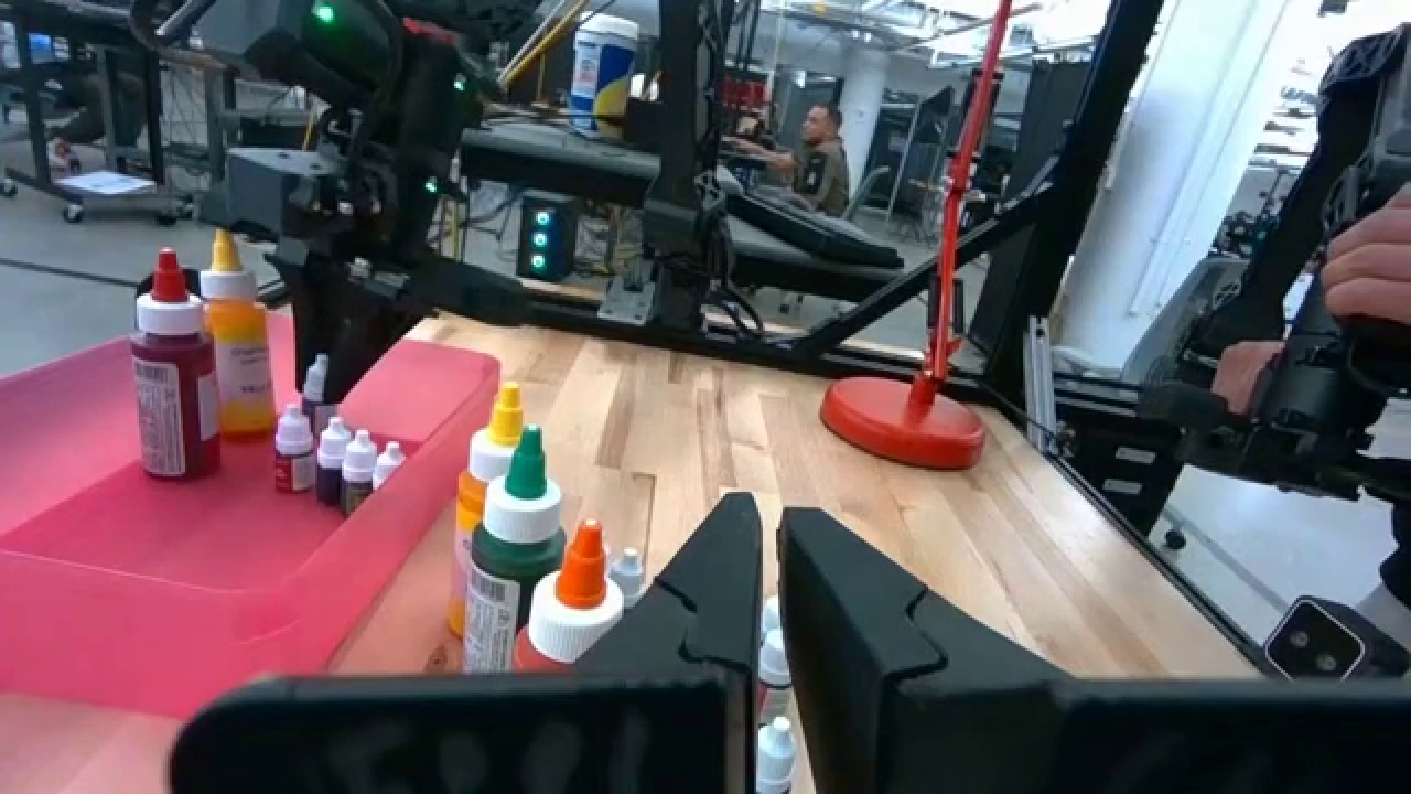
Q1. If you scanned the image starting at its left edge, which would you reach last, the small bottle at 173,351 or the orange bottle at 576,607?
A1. the orange bottle

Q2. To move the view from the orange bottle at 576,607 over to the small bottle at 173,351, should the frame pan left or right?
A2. left

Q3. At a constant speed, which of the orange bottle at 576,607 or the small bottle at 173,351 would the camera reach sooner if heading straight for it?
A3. the orange bottle

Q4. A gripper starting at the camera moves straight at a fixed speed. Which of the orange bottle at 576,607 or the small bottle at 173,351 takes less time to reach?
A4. the orange bottle

